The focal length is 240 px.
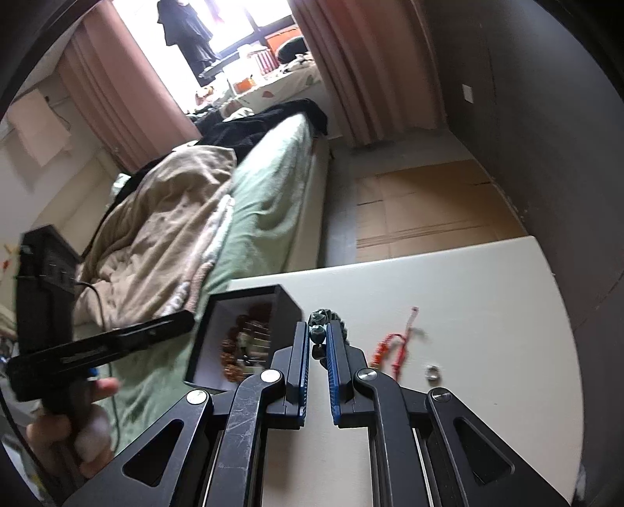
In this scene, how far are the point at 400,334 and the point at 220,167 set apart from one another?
625mm

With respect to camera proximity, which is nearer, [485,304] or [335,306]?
[485,304]

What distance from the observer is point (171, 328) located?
149 millimetres

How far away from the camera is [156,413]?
256 millimetres

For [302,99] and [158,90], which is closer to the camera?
[302,99]

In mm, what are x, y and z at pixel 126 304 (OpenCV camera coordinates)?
(-358, 68, 350)

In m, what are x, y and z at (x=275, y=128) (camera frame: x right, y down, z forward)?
(-0.171, -0.603, 0.902)

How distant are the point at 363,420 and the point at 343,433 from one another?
0.151 metres

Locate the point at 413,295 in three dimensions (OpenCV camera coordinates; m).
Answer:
(0.104, 0.028, 0.237)

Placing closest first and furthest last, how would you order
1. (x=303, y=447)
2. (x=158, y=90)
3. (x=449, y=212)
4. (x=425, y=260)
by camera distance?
(x=303, y=447) → (x=425, y=260) → (x=449, y=212) → (x=158, y=90)

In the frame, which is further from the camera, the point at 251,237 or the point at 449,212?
the point at 449,212

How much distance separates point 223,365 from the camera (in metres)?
0.236

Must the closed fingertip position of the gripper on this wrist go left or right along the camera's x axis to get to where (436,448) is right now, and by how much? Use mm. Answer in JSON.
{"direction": "right", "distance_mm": 34}

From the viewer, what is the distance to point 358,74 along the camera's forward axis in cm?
99.3

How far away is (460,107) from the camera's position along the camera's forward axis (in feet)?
2.899

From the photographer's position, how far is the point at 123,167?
157.8 centimetres

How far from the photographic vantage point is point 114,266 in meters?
0.563

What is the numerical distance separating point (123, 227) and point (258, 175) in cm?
48.6

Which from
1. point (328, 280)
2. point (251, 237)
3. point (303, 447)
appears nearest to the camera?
point (303, 447)

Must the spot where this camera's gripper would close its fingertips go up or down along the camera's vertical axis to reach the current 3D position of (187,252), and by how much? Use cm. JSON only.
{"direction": "up", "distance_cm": 6.9}

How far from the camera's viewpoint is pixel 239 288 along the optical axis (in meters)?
0.349

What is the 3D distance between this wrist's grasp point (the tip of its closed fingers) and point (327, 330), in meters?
0.020

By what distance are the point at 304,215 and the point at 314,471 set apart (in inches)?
27.19

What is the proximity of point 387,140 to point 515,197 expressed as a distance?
0.933 meters

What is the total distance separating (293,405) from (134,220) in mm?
760

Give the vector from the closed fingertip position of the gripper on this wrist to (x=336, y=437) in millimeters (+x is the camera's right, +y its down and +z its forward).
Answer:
(18, 117, 49)

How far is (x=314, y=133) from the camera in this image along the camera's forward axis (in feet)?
3.507
